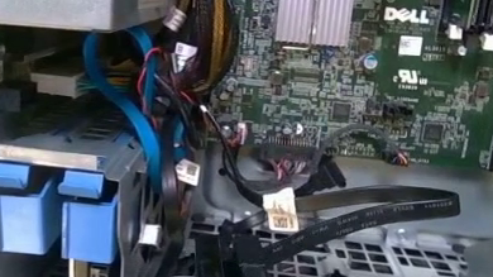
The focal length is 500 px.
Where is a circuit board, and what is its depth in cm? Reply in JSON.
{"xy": [451, 105], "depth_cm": 30.7}
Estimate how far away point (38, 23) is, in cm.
18.1
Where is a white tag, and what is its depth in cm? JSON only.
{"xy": [279, 204], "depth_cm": 22.1}
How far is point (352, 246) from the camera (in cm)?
33.3
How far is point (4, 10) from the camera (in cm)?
18.1
